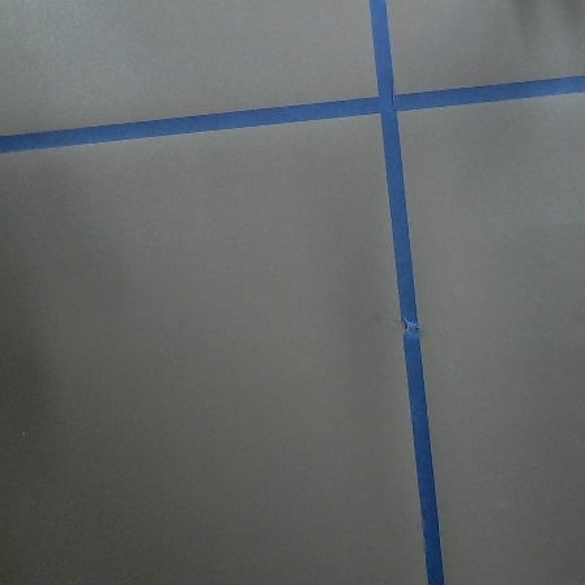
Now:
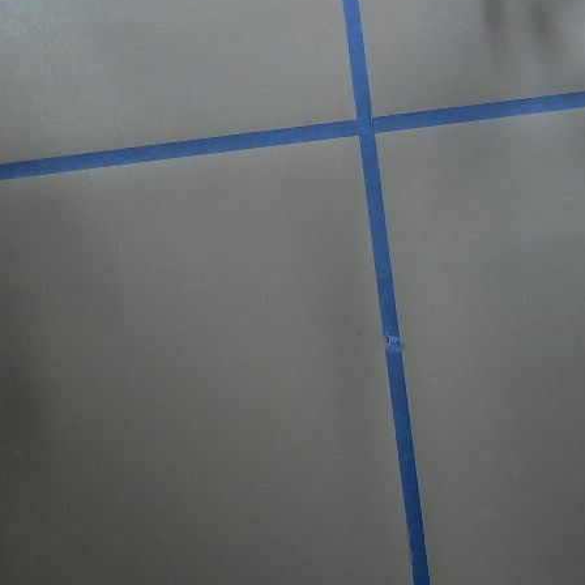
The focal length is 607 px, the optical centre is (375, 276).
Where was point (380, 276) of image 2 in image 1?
[399, 259]
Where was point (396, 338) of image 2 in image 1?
[414, 324]
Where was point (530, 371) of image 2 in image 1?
[552, 360]
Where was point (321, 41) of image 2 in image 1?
[343, 14]
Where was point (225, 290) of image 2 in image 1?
[239, 271]
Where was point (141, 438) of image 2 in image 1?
[150, 420]
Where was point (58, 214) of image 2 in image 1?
[67, 189]
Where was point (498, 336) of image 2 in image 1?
[519, 324]
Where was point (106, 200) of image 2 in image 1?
[117, 175]
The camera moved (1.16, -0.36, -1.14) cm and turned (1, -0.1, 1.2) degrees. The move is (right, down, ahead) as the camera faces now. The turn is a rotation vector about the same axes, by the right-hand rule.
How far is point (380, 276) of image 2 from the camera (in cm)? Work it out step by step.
Match in image 1: (399, 259)
Lens distortion: small
With the camera's turn undone = (399, 259) rotated by (-1, 0.1, -1.2) degrees = (400, 269)
Shift in x = 400 − 380 = 20 px
Pixels from centre = 400 − 375 = 25 px
Depth = (focal length × move right − pixels from centre × move ahead) ÷ shift = (607 × 1.16 − 25 × (-1.14)) ÷ 20 = (704.12 − (-28.5)) ÷ 20 = 732.62 ÷ 20 = 36.6 cm
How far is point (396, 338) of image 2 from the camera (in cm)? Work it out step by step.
Match in image 1: (414, 324)
Lens distortion: small
With the camera's turn undone = (414, 324) rotated by (-1, 0.1, -1.2) degrees = (416, 334)
Shift in x = 416 − 396 = 20 px
Pixels from centre = 416 − 375 = 41 px
Depth = (focal length × move right − pixels from centre × move ahead) ÷ shift = (607 × 1.16 − 41 × (-1.14)) ÷ 20 = (704.12 − (-46.74)) ÷ 20 = 750.86 ÷ 20 = 37.5 cm
